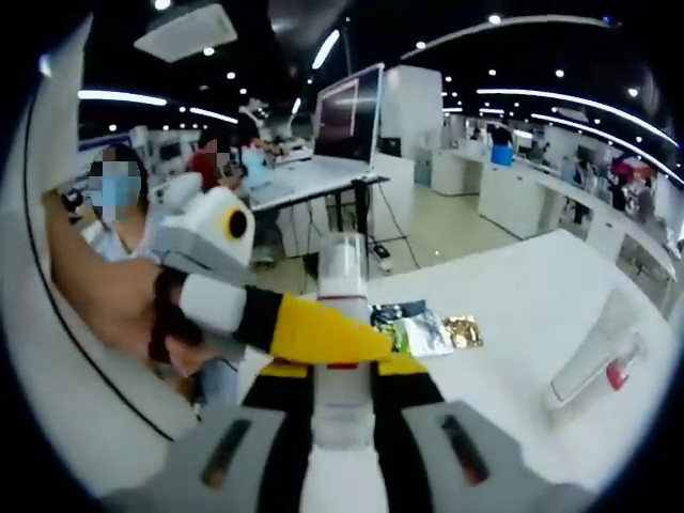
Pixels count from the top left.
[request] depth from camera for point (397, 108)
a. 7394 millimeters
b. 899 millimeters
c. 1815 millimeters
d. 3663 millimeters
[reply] d. 3663 millimeters
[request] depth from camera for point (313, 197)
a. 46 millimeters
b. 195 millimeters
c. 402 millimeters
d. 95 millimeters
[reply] c. 402 millimeters
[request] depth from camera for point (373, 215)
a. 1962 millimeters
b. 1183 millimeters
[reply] a. 1962 millimeters
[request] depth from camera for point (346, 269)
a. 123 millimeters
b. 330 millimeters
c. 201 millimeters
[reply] a. 123 millimeters
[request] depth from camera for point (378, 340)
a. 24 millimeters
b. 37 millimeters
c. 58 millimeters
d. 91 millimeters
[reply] d. 91 millimeters
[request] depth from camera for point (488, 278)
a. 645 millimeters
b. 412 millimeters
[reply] b. 412 millimeters
